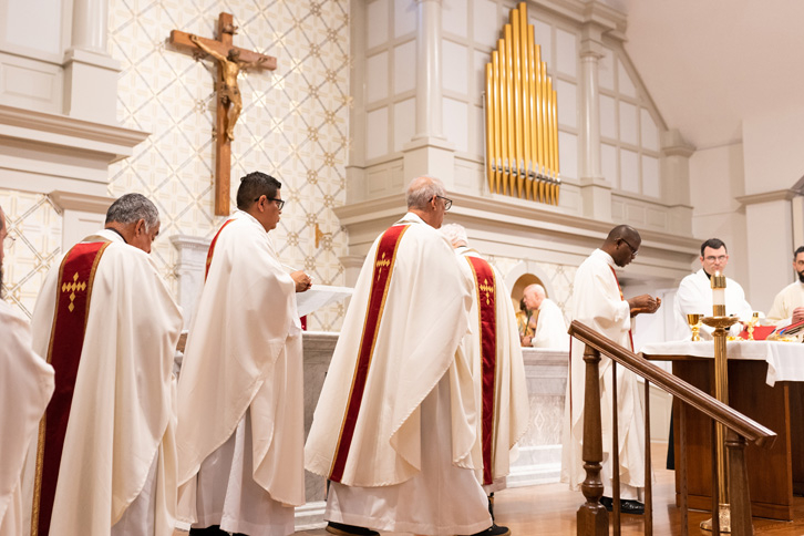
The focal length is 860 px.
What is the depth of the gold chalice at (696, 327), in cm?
518.4
